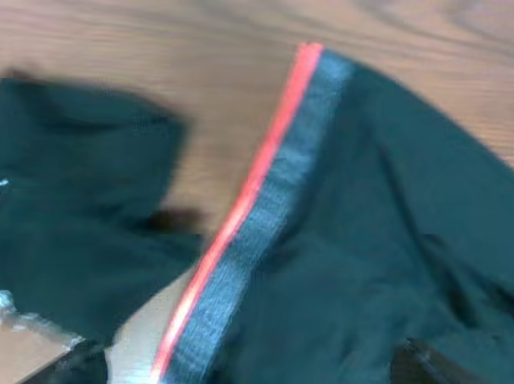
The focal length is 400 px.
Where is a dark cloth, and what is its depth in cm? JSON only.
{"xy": [26, 218], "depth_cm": 30.1}
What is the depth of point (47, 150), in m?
0.329
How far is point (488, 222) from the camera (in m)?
0.392
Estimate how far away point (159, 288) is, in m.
0.326
